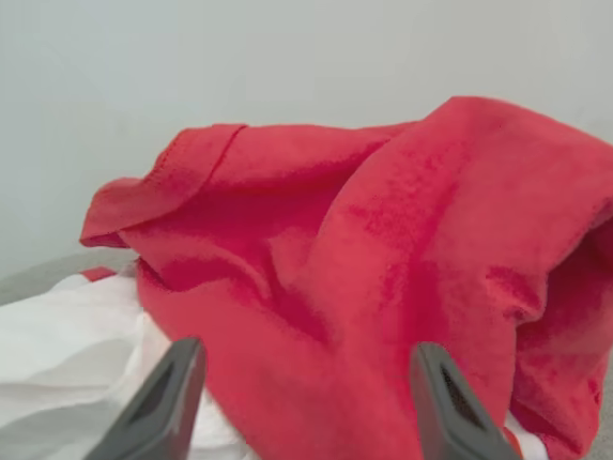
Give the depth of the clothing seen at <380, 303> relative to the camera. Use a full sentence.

The scene depth at the clothing seen at <380, 303> is 5.4 in.

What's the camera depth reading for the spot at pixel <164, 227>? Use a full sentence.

The camera is separated from the spot at pixel <164, 227> by 7.6 in.

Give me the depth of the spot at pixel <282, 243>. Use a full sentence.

Relative to the camera, the spot at pixel <282, 243> sits at a depth of 6.8 in.

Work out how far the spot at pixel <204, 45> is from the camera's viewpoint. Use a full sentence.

The estimated depth of the spot at pixel <204, 45> from the camera is 22.2 in.

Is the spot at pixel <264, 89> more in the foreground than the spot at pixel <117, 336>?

no

